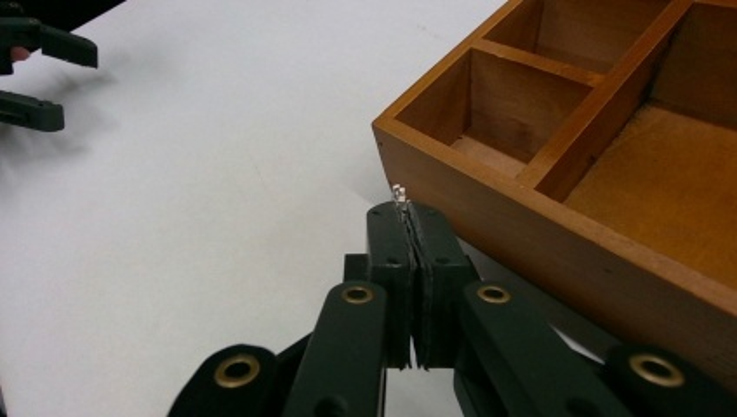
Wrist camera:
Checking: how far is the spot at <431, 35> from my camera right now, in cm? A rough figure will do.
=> 27 cm
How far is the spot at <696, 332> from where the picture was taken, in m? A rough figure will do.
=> 0.10 m
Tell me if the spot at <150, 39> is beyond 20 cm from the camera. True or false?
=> true
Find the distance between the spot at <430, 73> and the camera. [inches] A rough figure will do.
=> 7 in
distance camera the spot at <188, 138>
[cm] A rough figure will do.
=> 27 cm
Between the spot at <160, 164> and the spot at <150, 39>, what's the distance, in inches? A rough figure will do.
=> 8 in
